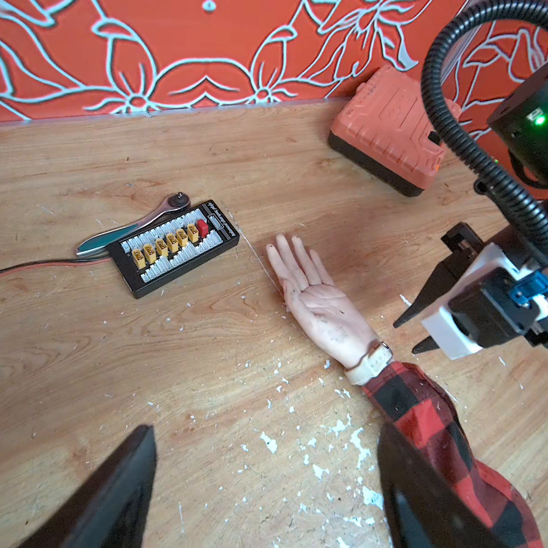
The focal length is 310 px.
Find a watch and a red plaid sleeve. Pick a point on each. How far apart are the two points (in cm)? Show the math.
Watch: pixel (379, 356), depth: about 31.9 cm
Red plaid sleeve: pixel (410, 398), depth: about 30.2 cm
Offset across the image: about 4.1 cm
Depth offset = 31.9 - 30.2 = 1.7 cm
Straight-line distance = sqrt(offset across the image^2 + depth offset^2) = sqrt(4.1^2 + 1.7^2) = 4.4 cm
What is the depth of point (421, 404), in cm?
29.6
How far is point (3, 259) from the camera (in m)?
0.332
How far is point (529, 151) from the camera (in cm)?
20.1
